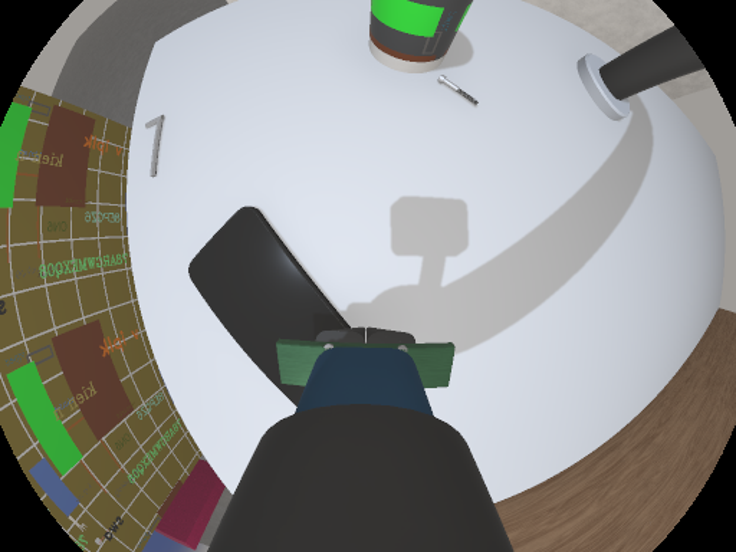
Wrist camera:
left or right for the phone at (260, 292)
Left.
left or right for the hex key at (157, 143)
Left.
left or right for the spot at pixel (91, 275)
Left.
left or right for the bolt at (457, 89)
Right.
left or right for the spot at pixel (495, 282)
Right.
